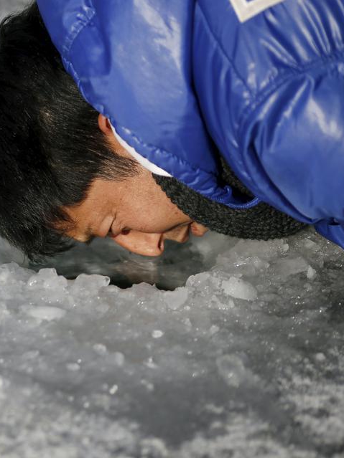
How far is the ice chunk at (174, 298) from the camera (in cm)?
357.8
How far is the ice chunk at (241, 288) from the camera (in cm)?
358.2
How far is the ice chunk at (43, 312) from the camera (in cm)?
356.5
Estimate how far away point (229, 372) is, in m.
3.51
